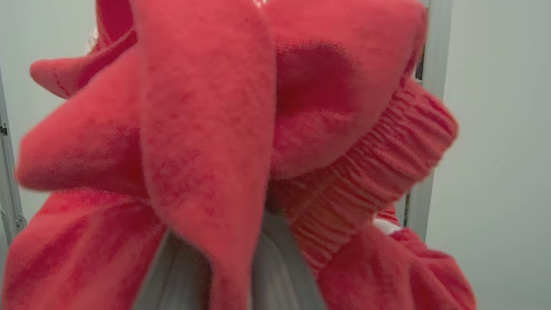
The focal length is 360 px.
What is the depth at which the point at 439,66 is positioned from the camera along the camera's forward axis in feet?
2.230

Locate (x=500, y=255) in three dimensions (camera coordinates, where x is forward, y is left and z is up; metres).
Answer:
(0.747, -0.417, -0.186)

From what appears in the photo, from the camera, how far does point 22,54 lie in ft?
2.608

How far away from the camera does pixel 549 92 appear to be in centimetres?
66.0

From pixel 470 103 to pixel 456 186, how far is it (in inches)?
6.15

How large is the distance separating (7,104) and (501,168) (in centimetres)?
112.6

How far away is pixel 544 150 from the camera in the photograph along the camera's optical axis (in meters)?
0.687

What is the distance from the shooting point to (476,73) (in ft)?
2.203

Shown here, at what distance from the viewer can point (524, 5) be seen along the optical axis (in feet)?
2.069

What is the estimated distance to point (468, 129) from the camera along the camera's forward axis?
69.6cm

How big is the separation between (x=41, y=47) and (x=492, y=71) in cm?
95.8

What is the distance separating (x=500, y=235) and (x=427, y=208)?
0.132 metres

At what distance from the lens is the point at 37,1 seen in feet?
2.472

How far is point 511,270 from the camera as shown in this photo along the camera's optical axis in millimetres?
751

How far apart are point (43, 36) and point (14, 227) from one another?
52.8 centimetres

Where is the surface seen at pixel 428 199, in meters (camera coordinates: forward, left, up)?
(0.743, -0.287, -0.085)

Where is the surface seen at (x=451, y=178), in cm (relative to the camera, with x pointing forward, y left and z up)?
(72.5, -32.2, -4.1)
